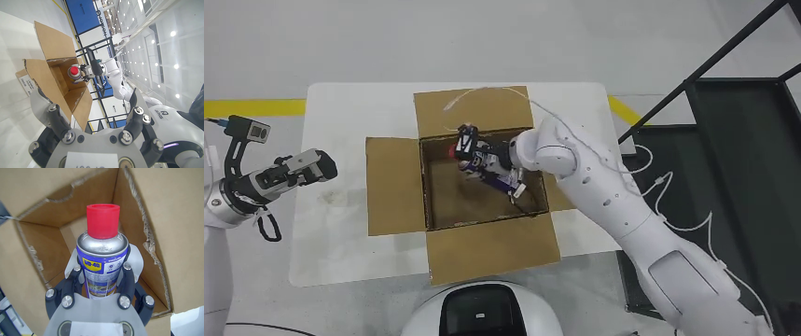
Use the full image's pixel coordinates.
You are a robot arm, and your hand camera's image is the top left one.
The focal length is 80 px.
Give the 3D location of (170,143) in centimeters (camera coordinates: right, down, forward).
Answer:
(30.7, 24.3, 28.5)

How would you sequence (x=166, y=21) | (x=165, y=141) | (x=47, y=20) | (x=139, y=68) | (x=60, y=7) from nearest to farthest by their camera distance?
(x=165, y=141) → (x=47, y=20) → (x=60, y=7) → (x=166, y=21) → (x=139, y=68)

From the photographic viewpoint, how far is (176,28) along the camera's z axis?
295.5cm

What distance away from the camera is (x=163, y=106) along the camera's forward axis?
43.4 centimetres

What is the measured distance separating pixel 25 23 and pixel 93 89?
3.16 meters

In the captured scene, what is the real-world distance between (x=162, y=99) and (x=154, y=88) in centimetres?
81.8

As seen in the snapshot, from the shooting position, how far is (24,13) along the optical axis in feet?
3.33

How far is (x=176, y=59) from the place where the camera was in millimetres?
3397

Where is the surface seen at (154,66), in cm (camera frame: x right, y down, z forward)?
(342.2, -114.9, 444.2)

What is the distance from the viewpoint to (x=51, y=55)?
0.28 m

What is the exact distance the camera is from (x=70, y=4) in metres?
2.58

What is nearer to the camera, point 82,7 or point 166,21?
point 82,7

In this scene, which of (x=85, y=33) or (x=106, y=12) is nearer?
(x=85, y=33)

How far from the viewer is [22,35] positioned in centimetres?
34.0

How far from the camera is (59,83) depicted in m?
0.52

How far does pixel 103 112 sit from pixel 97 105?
65.5 cm

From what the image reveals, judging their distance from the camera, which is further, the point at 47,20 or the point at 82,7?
the point at 82,7

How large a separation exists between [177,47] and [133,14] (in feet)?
9.57

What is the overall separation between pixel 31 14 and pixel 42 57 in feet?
4.95

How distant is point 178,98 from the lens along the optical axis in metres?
3.78

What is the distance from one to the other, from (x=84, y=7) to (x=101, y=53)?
174.8 cm

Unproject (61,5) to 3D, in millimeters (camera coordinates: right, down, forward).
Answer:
(-1216, -2712, 2359)

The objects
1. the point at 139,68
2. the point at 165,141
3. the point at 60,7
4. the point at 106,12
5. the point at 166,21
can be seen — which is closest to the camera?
the point at 165,141
